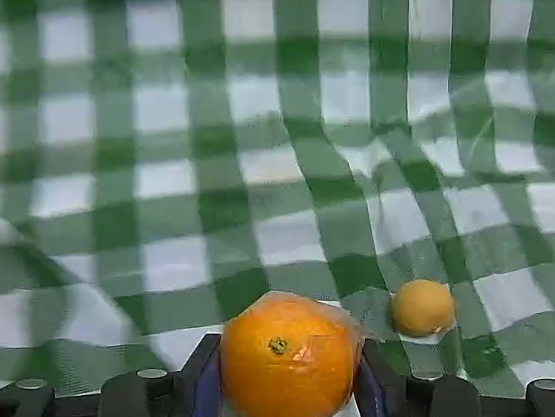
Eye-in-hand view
As a shutter curtain closes across the frame starting from the right, which is hidden last, the small yellow fruit at (424, 307) or the orange fruit at (289, 353)?

The orange fruit.

Which word wrongly describes where the small yellow fruit at (424, 307) is relative to the orange fruit at (289, 353), right or left?

Left.

Suppose both were swapped for identical balls at the same spots. Which ball would appear larger, the orange fruit at (289, 353) or the small yellow fruit at (424, 307)?

The orange fruit.

To touch the small yellow fruit at (424, 307), would the camera have to travel farther than the orange fruit at (289, 353) is from it?

Yes.

